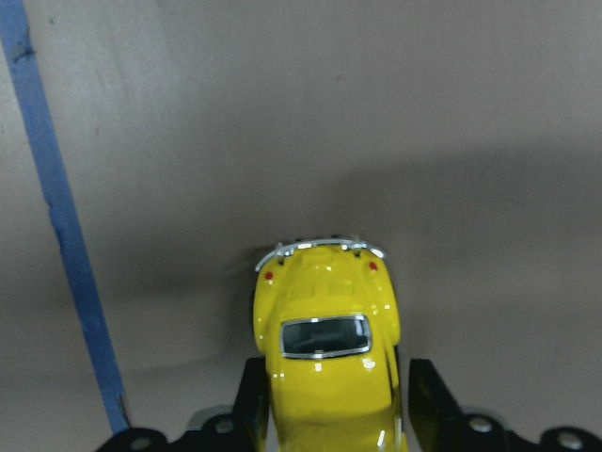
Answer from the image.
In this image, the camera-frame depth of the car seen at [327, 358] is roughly 12.2 centimeters.
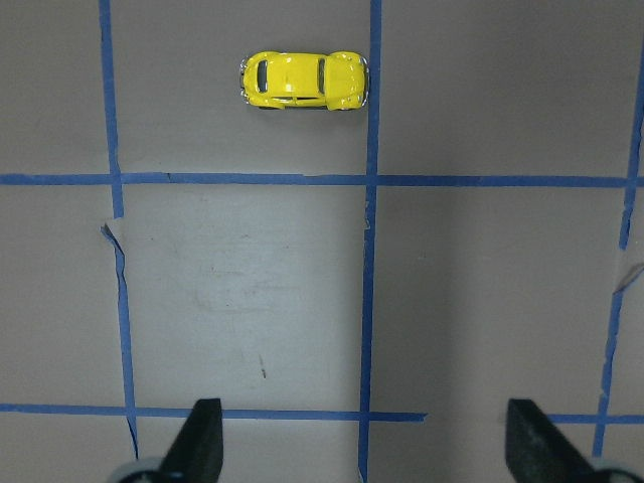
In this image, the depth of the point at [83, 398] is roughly 48.5 centimeters.
